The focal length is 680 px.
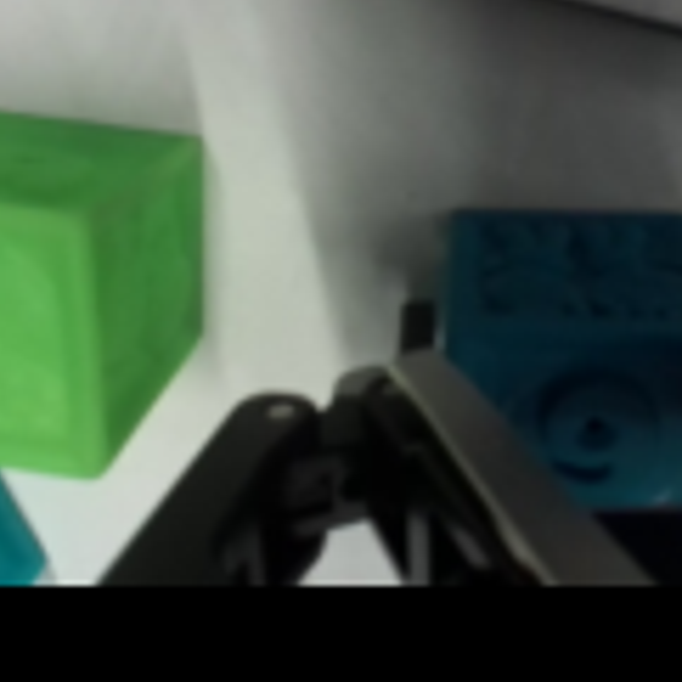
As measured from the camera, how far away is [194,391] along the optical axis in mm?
190

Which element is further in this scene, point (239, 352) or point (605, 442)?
point (239, 352)

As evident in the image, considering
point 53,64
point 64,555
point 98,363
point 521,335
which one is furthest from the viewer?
point 64,555

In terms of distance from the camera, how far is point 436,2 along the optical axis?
0.129 m

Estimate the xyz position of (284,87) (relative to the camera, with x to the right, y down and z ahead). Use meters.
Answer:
(-0.012, -0.055, 0.144)

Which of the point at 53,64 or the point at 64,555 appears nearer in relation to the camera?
the point at 53,64

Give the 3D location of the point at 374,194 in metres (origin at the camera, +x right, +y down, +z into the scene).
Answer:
(0.008, -0.033, 0.153)

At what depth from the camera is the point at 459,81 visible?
136mm

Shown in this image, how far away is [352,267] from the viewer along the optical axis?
16.3 centimetres

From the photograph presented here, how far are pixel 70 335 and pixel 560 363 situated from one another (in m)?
0.084

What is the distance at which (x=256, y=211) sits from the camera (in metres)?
0.160

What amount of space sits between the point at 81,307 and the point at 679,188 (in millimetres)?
122

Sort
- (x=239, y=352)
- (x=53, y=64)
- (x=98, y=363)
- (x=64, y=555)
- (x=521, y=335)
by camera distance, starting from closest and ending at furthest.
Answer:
1. (x=521, y=335)
2. (x=98, y=363)
3. (x=53, y=64)
4. (x=239, y=352)
5. (x=64, y=555)

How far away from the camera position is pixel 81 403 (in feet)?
0.437

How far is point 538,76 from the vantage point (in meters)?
0.133

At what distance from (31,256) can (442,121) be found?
0.272 feet

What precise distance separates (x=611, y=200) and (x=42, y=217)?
11.2 centimetres

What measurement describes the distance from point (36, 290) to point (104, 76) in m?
0.057

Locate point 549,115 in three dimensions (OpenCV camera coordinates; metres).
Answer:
(0.044, -0.048, 0.136)

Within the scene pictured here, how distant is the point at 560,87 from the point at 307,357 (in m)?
0.090

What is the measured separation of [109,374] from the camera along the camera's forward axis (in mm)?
133

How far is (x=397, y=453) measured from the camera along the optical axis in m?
0.102

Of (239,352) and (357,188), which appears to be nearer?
(357,188)
